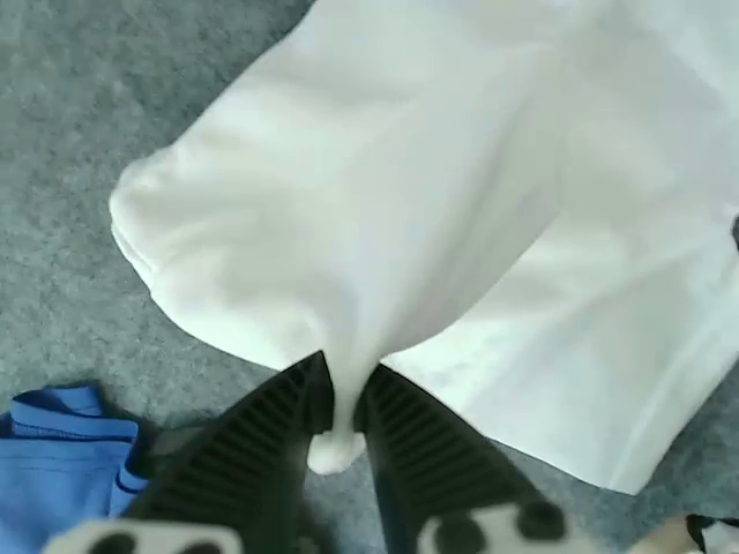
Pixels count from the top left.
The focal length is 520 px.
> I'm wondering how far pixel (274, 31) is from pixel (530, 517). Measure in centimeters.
21.2 cm
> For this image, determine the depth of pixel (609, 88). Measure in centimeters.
20.0 cm
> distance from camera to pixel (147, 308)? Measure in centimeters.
25.9 cm
